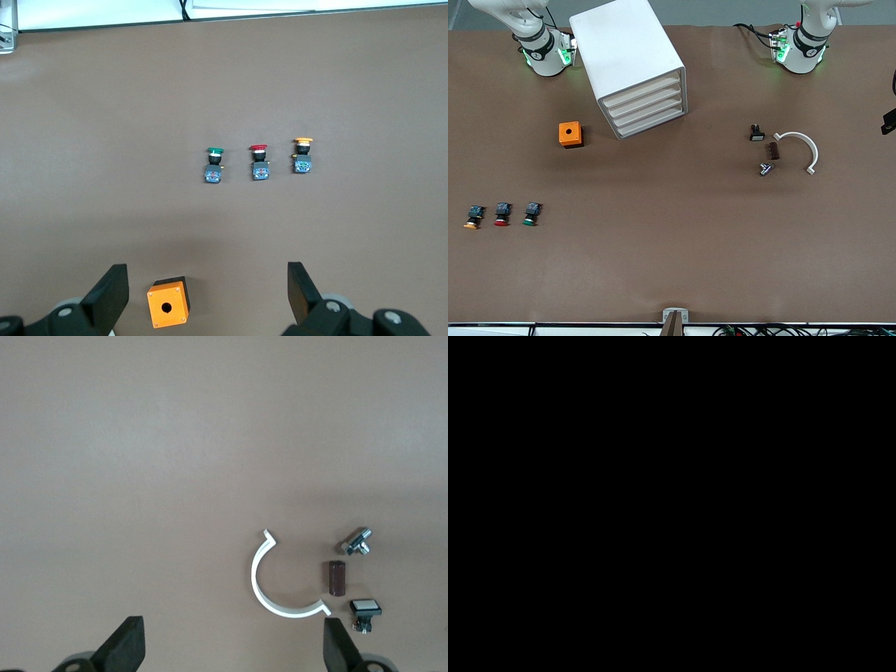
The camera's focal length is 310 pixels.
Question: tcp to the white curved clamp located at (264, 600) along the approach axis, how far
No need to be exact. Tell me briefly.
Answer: Roughly 40 centimetres.

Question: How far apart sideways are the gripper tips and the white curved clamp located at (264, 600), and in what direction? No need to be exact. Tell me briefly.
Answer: Estimate: 3 centimetres to the right.

